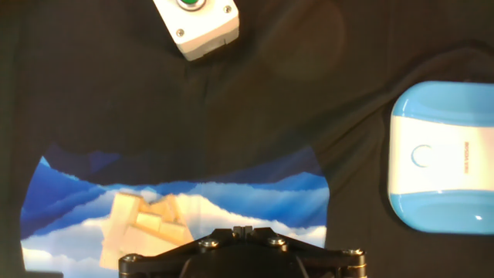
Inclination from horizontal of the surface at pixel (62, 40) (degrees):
0
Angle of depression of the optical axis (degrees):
89
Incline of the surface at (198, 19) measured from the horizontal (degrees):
8
